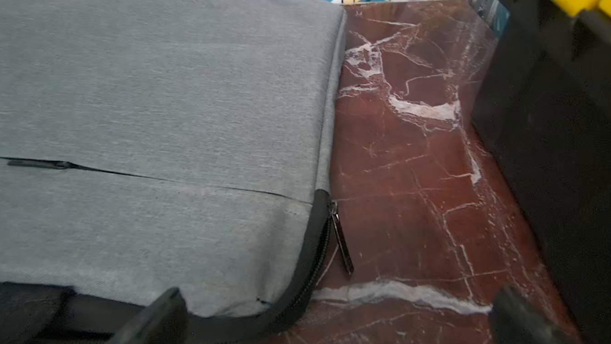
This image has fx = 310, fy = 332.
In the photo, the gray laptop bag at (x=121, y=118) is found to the left of the gripper.
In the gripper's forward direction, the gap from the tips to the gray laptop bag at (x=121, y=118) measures 138 millimeters.
